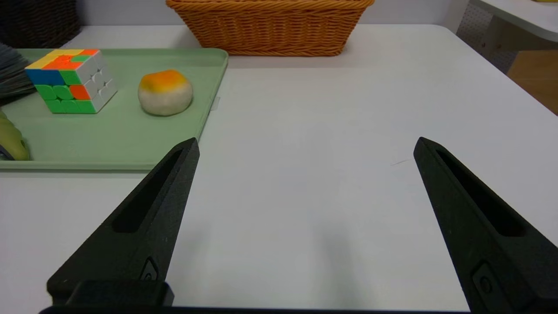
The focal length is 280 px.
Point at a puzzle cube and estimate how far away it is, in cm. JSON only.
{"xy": [68, 74], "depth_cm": 29.9}
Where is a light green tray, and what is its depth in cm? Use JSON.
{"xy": [120, 138], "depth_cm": 29.9}
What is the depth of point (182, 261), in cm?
20.1
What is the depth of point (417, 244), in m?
0.209
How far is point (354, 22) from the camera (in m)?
0.403
